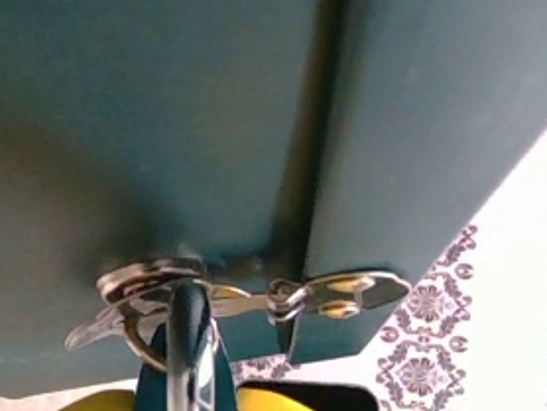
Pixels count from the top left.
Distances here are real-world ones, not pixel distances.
Pixel [479, 284] and pixel [246, 207] sit about 0.63 m from each other.
The real-world distance between pixel [453, 384] and pixel [162, 156] is approximately 0.64 m.
From the lens, pixel [479, 284] is about 0.68 m away.
In camera coordinates, pixel [191, 146] has a depth of 0.06 m.
The direct distance between pixel [156, 244] and pixel [183, 323] works out to 0.01 m.
The estimated depth of pixel [246, 207] from the camera is 0.07 m.
